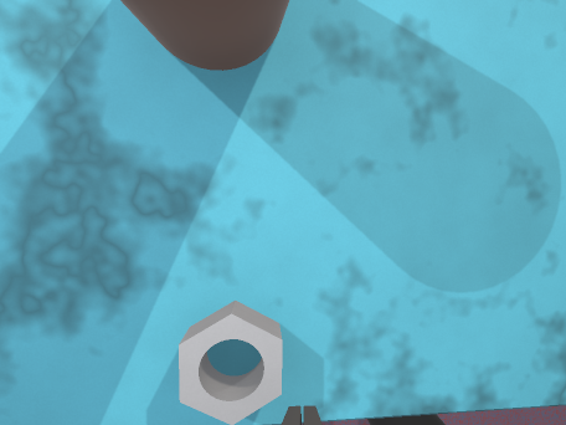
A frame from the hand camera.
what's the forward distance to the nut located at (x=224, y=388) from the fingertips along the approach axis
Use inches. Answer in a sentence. The gripper's remaining advance to be level with the nut located at (x=224, y=388) is 0.9 in.
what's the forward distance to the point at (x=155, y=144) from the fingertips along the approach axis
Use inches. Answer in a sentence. The gripper's remaining advance to be level with the point at (x=155, y=144) is 2.1 in.
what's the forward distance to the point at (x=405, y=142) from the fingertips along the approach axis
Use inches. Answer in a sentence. The gripper's remaining advance to be level with the point at (x=405, y=142) is 2.7 in.
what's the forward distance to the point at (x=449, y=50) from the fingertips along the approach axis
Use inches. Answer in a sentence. The gripper's remaining advance to be level with the point at (x=449, y=50) is 3.2 in.
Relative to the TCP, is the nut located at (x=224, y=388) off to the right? No.
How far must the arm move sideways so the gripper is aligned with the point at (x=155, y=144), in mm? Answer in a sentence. The left/right displacement of the point at (x=155, y=144) relative to the tool tip is 60 mm left.
